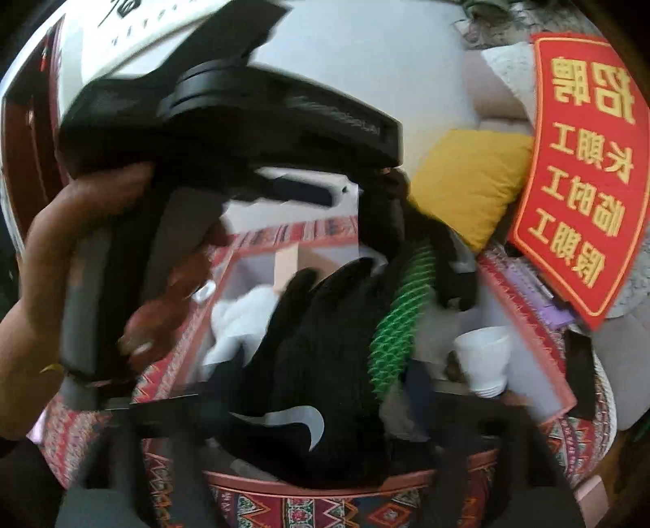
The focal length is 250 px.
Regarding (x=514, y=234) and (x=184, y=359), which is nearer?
(x=184, y=359)

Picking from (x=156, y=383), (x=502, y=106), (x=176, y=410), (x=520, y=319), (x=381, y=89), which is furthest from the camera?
(x=381, y=89)

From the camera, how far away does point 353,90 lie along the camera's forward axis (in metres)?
0.635

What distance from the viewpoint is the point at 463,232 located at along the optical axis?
1.799ft

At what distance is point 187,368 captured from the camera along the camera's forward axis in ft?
0.715

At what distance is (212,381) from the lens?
0.250 feet

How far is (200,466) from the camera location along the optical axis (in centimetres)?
4.5

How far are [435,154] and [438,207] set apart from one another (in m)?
0.224

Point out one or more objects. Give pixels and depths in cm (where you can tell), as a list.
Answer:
- green-palmed glove (325, 365)
- white cup (483, 361): 19.9 cm

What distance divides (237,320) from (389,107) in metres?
0.788

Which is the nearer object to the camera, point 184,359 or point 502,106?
point 184,359

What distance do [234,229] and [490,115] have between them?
102.5 centimetres

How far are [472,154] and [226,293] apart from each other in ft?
2.286

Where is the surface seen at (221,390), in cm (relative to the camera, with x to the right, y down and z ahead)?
(-3.3, 3.8, 7.3)

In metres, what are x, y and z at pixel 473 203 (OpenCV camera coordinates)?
(0.386, -0.182, 0.528)

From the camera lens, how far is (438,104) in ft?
2.118

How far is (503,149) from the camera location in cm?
45.5

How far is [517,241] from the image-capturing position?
0.467 m
